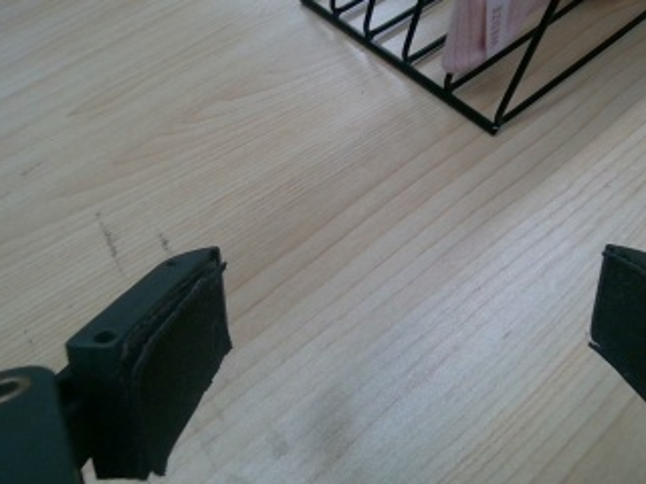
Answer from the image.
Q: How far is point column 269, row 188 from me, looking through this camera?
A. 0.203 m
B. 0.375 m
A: A
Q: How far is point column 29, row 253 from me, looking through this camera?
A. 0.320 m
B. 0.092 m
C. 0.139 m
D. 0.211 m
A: D
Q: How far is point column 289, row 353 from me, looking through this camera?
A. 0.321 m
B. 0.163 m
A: B
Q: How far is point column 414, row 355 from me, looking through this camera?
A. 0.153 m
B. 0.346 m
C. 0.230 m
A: A
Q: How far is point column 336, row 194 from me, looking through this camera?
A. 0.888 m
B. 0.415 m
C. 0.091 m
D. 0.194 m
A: D
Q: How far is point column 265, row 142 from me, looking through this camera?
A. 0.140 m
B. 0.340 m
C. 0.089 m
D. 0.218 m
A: D
